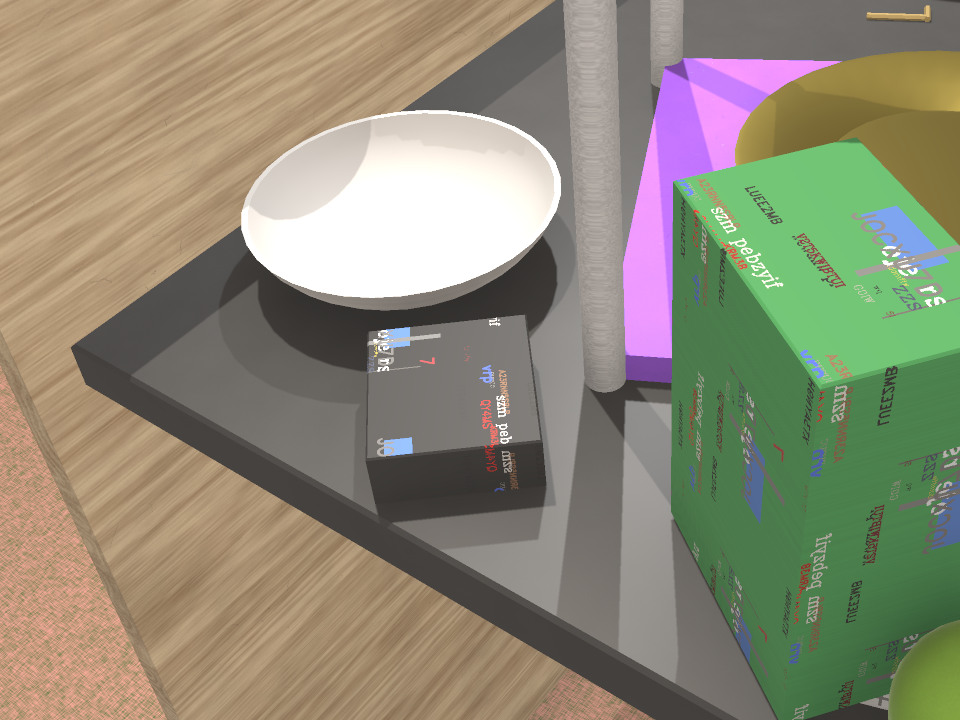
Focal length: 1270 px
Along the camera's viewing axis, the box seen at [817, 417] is 12.9 inches out.
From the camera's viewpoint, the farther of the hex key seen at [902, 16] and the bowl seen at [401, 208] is the hex key.
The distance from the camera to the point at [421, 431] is 20.1 inches.
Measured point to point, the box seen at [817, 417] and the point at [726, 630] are 6.1 inches apart.
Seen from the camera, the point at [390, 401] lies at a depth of 20.7 inches.
